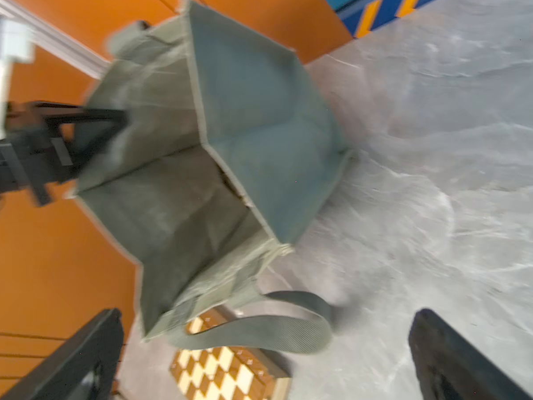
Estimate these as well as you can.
Operator: how far is the brown-and-cream chessboard seen at x=230, y=389 off the gripper centerline, left or right in mm? Format: JSON Count right as positive.
Robot: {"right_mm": -54}
Operator: Depth reading at the brown-and-cream chessboard seen at x=230, y=389 in mm? Format: JSON
Robot: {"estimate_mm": 441}
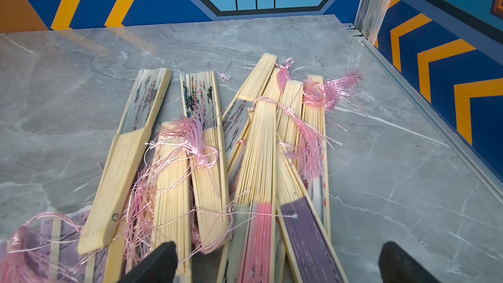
Operator: how far is the folding fans seen at x=260, y=162 off the gripper centerline, left or right in mm? Format: JSON Count right as positive.
Robot: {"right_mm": -16}
Operator: Depth reading at the folding fans seen at x=260, y=162 in mm? Format: JSON
Robot: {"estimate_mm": 170}
